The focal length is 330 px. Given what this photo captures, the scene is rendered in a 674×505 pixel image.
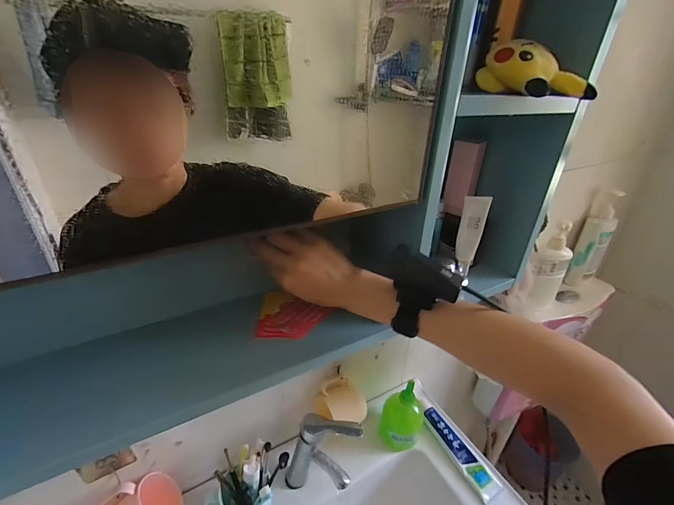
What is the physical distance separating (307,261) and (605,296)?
3.203 feet

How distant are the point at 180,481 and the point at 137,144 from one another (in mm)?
549

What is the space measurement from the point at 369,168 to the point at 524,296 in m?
1.15

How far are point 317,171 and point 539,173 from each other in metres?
1.31

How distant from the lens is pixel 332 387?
25.68 inches

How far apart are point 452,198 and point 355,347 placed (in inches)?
11.21

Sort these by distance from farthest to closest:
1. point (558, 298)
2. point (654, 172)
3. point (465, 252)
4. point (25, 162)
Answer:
point (654, 172)
point (25, 162)
point (558, 298)
point (465, 252)

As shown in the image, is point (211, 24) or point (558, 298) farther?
point (211, 24)

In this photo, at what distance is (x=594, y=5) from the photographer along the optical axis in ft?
1.18

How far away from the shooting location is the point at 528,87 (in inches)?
13.35

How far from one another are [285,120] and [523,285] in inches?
41.19

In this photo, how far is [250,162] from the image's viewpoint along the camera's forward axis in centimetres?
133.7

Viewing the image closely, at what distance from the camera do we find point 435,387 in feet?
3.58

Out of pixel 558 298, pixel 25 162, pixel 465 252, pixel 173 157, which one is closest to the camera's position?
pixel 465 252

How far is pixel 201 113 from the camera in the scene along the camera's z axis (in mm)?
1157

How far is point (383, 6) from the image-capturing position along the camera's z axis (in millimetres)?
1305

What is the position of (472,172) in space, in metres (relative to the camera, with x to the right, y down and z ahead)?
(0.206, -0.121, 0.506)

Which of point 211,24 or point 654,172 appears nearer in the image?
point 211,24

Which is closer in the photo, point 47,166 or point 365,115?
point 47,166

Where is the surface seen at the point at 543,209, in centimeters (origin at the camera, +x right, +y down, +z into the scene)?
(28.8, -5.9, 46.6)

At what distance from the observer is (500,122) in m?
0.48

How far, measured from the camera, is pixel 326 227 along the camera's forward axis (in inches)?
17.39

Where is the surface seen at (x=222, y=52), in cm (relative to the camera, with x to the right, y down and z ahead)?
(-37.6, -65.7, 109.9)
